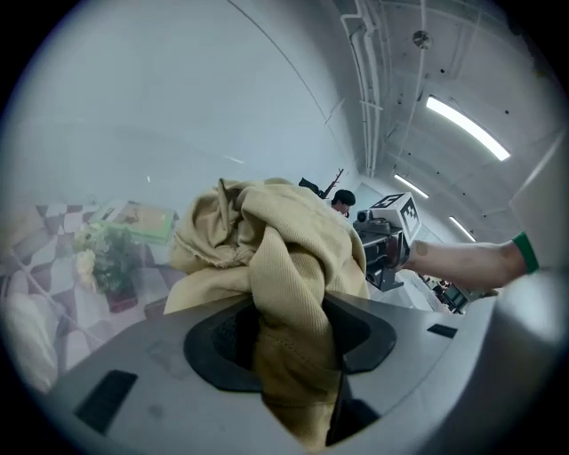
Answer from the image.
farther from lens, the spot at (207, 166) or the spot at (384, 131)	spot at (384, 131)
distance the spot at (384, 131) to the tan garment at pixel (299, 303) (feet)	14
depth excess of the spot at (330, 131) over the tan garment at pixel (299, 303) (feet)	6
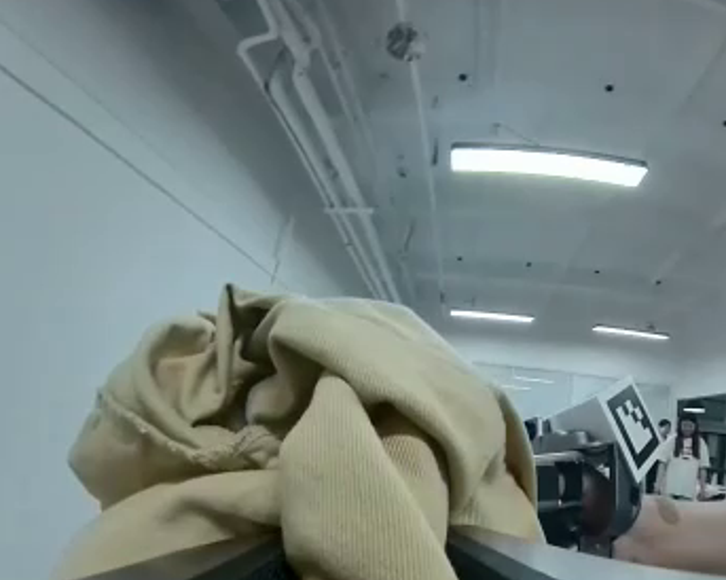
farther from lens, the spot at (557, 394) or the spot at (227, 96)	spot at (557, 394)
distance the spot at (570, 161) to the spot at (373, 267) (feet)	7
depth excess of the spot at (373, 267) over the spot at (570, 161) (feet)	6
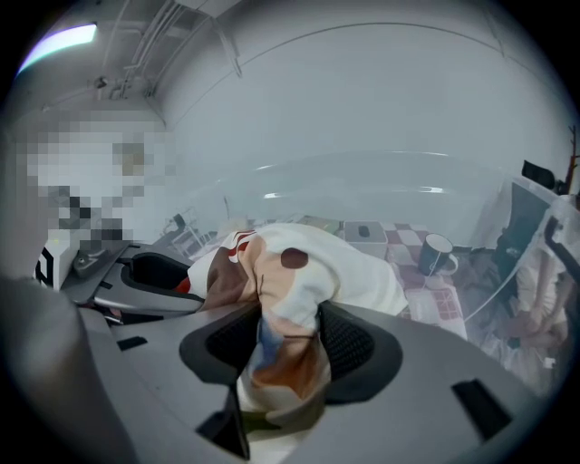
farther from lens, the spot at (405, 214) or the spot at (217, 172)	spot at (217, 172)
distance the spot at (217, 172) to the spot at (248, 157) (feet)	1
